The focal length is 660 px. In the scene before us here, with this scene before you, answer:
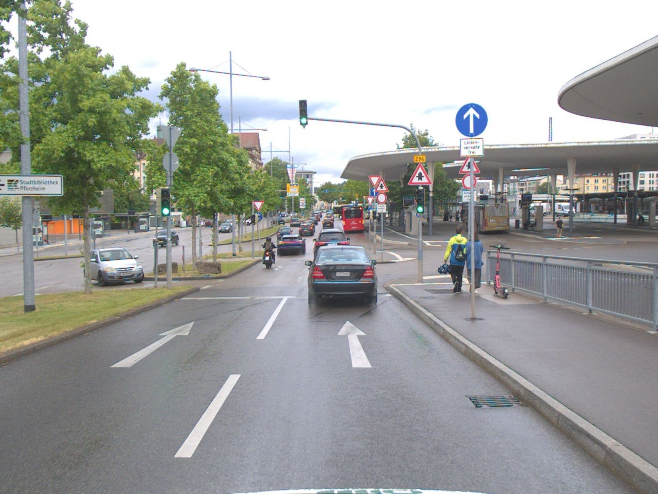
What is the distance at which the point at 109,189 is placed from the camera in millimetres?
17764

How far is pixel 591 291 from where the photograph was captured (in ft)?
40.7

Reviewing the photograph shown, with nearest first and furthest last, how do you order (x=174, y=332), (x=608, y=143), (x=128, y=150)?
(x=174, y=332)
(x=128, y=150)
(x=608, y=143)

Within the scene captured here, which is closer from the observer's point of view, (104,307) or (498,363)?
(498,363)

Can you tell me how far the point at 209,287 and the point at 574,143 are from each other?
41863 millimetres

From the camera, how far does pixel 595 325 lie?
1069cm

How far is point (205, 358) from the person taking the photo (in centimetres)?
887

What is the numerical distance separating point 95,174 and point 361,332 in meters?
9.84

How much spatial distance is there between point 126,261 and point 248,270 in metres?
7.01

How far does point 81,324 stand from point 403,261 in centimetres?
2522

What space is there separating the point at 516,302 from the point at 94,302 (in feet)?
32.6

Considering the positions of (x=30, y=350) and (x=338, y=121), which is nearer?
(x=30, y=350)

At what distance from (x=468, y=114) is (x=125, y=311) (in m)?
8.02

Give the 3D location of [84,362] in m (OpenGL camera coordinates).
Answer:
(-3.20, -1.43, -8.72)

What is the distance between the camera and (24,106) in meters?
17.3

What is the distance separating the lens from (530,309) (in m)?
13.1

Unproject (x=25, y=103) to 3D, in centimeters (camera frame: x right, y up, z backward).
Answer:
(-781, 350, -1712)

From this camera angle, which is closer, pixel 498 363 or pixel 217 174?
pixel 498 363

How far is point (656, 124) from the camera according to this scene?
3528cm

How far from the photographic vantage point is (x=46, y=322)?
1232 cm

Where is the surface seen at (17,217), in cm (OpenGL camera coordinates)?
(-3679, 336, -7868)

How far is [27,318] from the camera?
43.3ft

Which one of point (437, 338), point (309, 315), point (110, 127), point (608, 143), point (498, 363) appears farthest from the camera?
point (608, 143)
